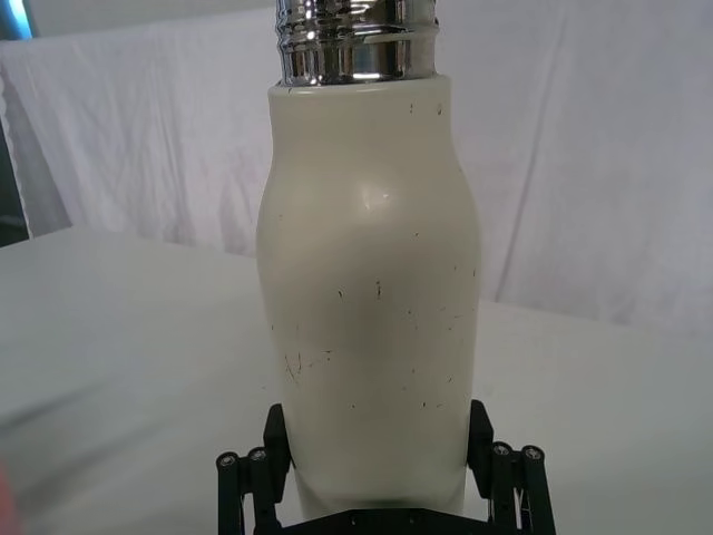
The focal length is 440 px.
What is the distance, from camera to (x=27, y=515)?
0.25 meters

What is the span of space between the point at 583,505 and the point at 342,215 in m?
0.24

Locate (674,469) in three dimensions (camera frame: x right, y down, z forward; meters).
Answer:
(0.192, 0.119, 0.266)

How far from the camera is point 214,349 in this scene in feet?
1.33

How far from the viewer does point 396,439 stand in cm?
13.3

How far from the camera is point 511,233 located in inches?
18.56

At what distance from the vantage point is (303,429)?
14.1 centimetres

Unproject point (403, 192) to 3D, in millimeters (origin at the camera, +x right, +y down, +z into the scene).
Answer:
(10, -20, 105)

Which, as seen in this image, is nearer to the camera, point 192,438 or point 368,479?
point 368,479

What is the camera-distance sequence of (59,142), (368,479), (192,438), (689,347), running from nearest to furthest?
(368,479) < (192,438) < (689,347) < (59,142)

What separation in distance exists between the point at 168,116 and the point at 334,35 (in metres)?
0.63

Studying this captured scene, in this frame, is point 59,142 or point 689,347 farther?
point 59,142

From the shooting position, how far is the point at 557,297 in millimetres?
478

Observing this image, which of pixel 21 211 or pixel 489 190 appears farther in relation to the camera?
pixel 21 211

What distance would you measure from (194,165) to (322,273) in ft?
2.02

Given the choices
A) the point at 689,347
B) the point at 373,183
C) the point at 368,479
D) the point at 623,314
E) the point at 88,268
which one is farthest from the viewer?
the point at 88,268

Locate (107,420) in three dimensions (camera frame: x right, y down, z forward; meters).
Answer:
(-0.187, 0.108, 0.321)

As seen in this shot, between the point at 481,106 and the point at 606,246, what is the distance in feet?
0.61

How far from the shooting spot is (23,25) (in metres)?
1.03

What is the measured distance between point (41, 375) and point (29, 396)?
0.03 m

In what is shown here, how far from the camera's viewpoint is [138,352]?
40.5 centimetres

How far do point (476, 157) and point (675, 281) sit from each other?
8.96 inches

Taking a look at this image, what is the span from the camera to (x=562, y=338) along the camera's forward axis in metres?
0.41
